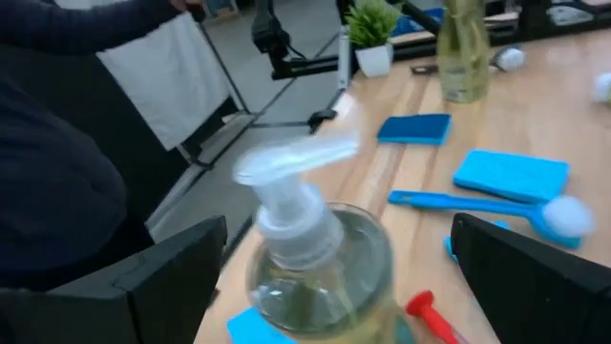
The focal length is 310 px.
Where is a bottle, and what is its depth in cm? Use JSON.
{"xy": [319, 278], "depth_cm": 11.3}
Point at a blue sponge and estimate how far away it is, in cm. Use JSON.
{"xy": [525, 178], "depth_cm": 34.0}
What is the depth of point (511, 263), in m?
0.078
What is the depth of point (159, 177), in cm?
217.4
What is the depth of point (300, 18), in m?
5.107
